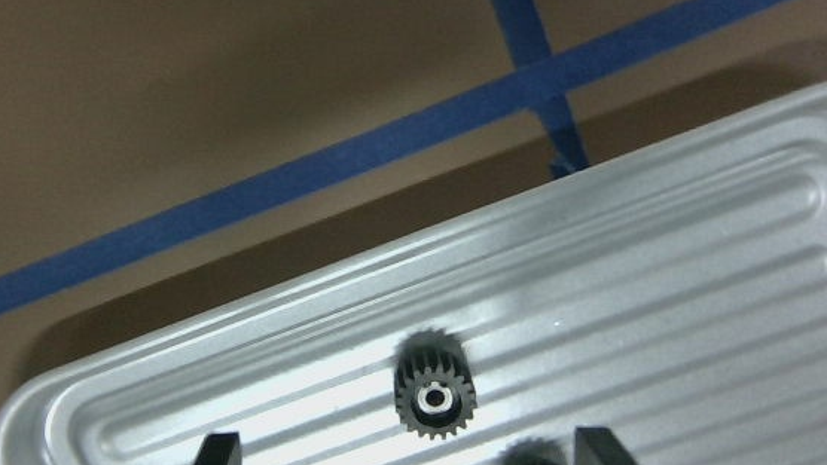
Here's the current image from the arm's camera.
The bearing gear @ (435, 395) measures 0.02 m across.
